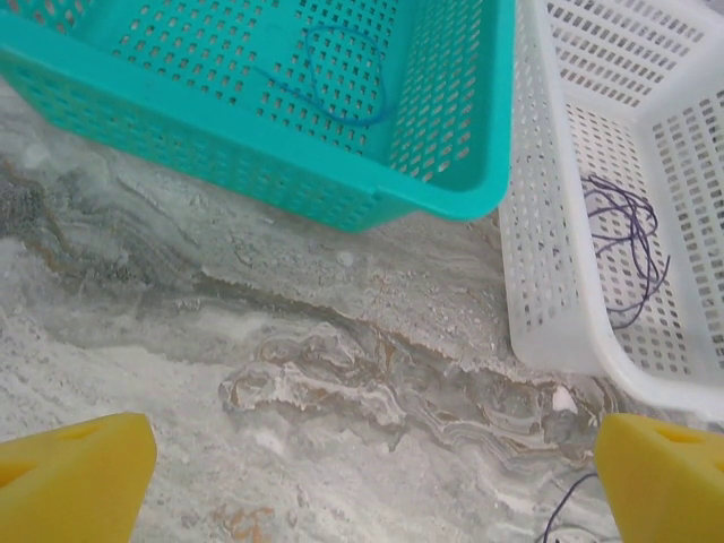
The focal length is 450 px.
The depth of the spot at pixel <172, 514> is 19.9 cm.
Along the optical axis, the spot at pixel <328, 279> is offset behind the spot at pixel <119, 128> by 5.6 cm.
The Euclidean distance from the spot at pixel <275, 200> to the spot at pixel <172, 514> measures 16.6 cm.
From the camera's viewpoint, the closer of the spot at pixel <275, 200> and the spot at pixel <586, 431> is the spot at pixel <275, 200>.
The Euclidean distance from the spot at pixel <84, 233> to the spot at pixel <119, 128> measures 5.8 cm.
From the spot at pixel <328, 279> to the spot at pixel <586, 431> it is 20.5 cm.
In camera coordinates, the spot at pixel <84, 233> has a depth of 22.8 cm.
